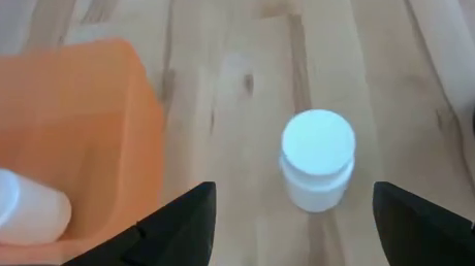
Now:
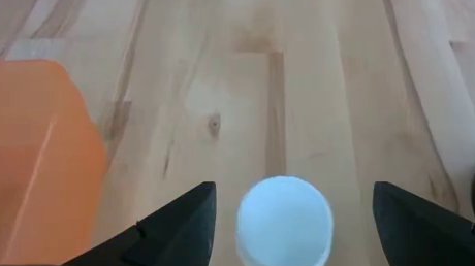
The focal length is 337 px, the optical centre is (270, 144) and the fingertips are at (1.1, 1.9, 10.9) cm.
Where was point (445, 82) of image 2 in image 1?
[449, 27]
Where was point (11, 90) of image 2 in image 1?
[89, 67]
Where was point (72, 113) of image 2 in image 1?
[141, 80]
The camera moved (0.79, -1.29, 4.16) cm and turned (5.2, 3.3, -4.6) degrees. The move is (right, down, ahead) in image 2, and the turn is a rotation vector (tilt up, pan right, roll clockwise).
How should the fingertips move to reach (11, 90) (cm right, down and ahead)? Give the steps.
In image 1: (89, 67)
Lens distortion: small
Without the rotation = (89, 67) rotated by (-5.2, -3.3, 4.6) degrees = (73, 81)
Shift in x = 73 - 11 = 62 px
Pixels from centre = 73 - 270 = -197 px
Depth = (focal length * move right - pixels from centre * move ahead) / shift = (337 * 0.79 - (-197) * 4.16) / 62 = (266.23 - (-819.52)) / 62 = 1085.75 / 62 = 17.5 cm
Right of the camera ~ -13.6 cm
Down from the camera ~ -2.9 cm
From the fingertips = (right, down, depth) - fingertips = (-13.6, -2.9, 17.5) - (1.1, 1.9, 10.9) = (-14.7, -4.8, 6.6) cm
Is that point where the fingertips would close? no
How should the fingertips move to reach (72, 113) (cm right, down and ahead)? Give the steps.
In image 1: (141, 80)
Lens distortion: small
Without the rotation = (141, 80) rotated by (-5.2, -3.3, 4.6) degrees = (125, 99)
Shift in x = 125 - 72 = 53 px
Pixels from centre = 125 - 270 = -145 px
Depth = (focal length * move right - pixels from centre * move ahead) / shift = (337 * 0.79 - (-145) * 4.16) / 53 = (266.23 - (-603.2)) / 53 = 869.43 / 53 = 16.4 cm
Right of the camera = (x - centre x) * depth / focal length = (72 - 270) * 16.4 / 337 = -9.6 cm
Down from the camera = (y - centre y) * depth / focal length = (113 - 144) * 16.4 / 337 = -1.5 cm
From the fingertips = (right, down, depth) - fingertips = (-9.6, -1.5, 16.4) - (1.1, 1.9, 10.9) = (-10.7, -3.4, 5.5) cm
Is that point where the fingertips would close? no
